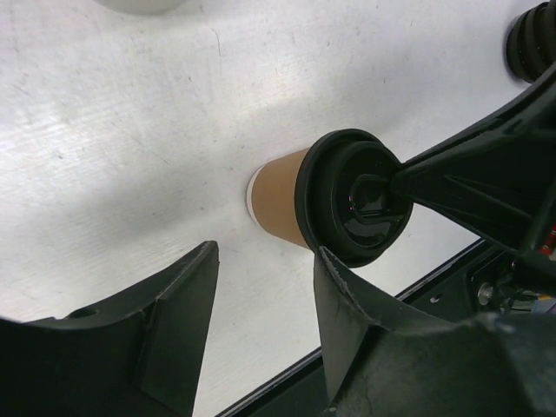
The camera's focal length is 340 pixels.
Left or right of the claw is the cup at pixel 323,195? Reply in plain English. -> To grasp the cup at pixel 323,195, the jaws have to slide right.
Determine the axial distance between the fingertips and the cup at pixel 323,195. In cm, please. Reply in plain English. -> In the gripper's forward direction, the gap from the tips to the cup at pixel 323,195 measures 5.2 cm.
